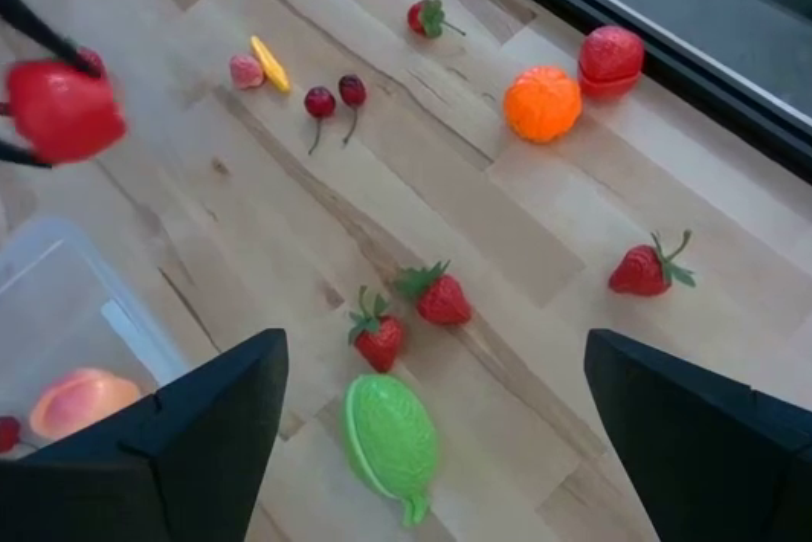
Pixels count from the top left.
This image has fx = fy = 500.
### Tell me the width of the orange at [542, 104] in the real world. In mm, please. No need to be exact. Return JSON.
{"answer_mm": 52}

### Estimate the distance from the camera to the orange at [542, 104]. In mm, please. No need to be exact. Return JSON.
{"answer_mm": 330}

